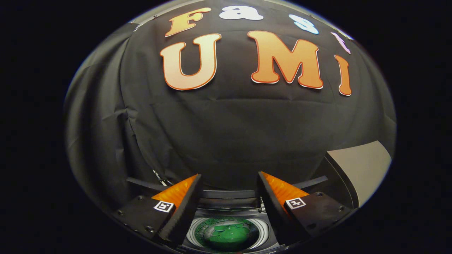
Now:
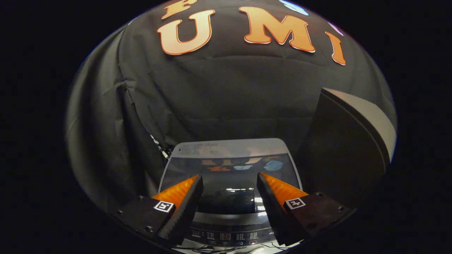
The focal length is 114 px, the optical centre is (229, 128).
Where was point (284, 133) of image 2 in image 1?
[283, 173]
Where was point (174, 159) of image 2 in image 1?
hidden
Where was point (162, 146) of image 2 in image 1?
[161, 177]
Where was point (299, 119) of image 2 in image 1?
[300, 159]
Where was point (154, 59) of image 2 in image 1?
[156, 89]
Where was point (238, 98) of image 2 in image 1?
[241, 143]
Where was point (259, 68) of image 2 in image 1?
[264, 113]
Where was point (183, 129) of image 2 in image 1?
[183, 165]
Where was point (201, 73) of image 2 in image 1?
[204, 115]
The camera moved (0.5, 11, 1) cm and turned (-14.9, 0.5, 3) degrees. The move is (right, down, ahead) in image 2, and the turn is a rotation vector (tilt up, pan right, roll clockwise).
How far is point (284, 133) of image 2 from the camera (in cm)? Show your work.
Match in image 1: (283, 173)
Lens distortion: too large to triangulate
Depth ≈ 68.4 cm
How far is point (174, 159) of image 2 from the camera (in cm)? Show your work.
Match in image 1: hidden, so can't triangulate
Depth ≈ 32.4 cm
